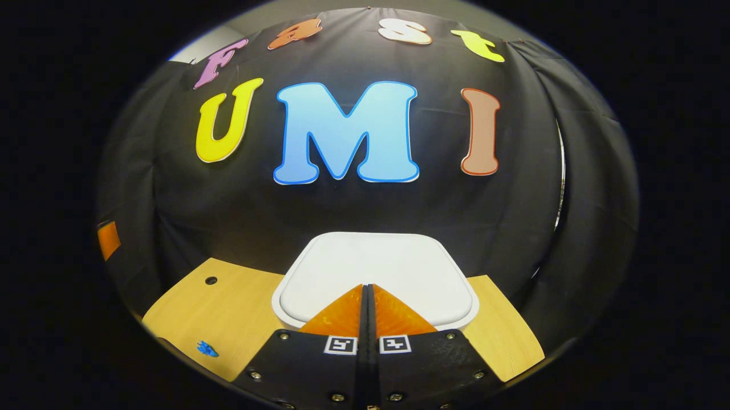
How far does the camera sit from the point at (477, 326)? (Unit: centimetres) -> 32 centimetres
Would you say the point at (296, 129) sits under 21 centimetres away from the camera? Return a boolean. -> false
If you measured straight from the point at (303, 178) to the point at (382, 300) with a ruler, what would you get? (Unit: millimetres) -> 371 millimetres
